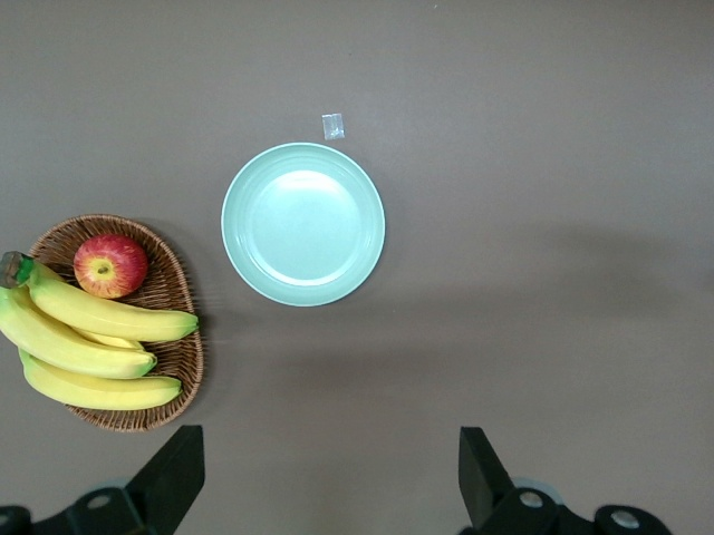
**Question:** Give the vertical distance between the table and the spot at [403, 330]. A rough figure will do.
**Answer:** 0 inches.

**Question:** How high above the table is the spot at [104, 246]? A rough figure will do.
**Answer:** 3 inches.

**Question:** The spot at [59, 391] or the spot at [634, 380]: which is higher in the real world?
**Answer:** The spot at [59, 391].

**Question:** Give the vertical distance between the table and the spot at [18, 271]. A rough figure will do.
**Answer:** 5 inches.

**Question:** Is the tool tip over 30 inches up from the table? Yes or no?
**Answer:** No.

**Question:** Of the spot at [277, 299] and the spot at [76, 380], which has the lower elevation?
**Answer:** The spot at [277, 299].

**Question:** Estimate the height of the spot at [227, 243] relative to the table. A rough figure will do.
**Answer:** 1 inch.

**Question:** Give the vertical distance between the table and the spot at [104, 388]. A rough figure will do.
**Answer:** 2 inches.

